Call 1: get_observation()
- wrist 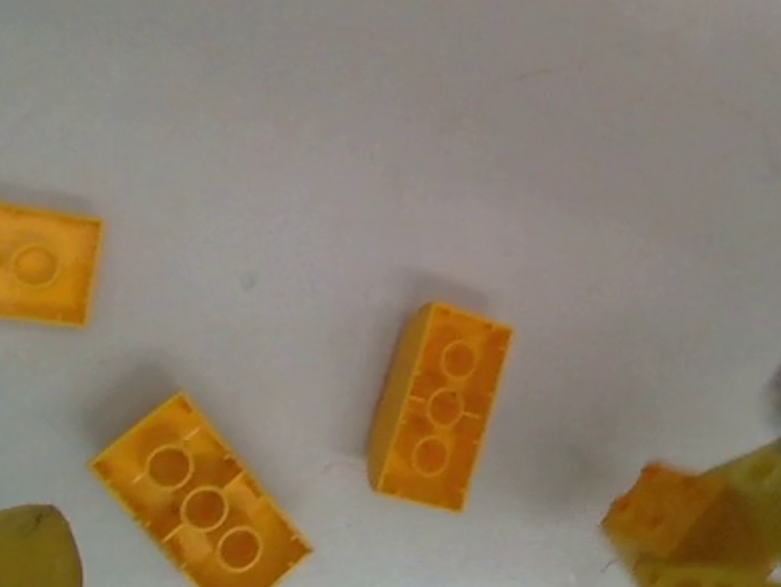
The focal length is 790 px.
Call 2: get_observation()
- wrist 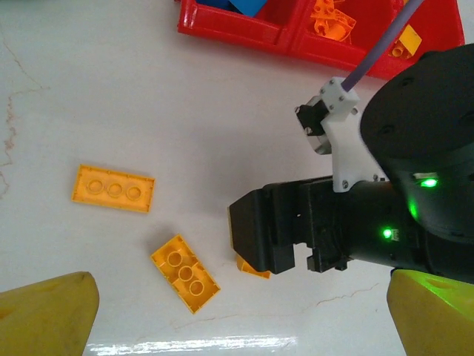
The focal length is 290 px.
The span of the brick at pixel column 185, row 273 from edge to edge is 30 millimeters.
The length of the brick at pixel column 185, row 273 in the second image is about 62 millimeters.
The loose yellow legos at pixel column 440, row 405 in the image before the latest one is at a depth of 258 millimeters.
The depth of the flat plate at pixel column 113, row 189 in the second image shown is 252 millimeters.
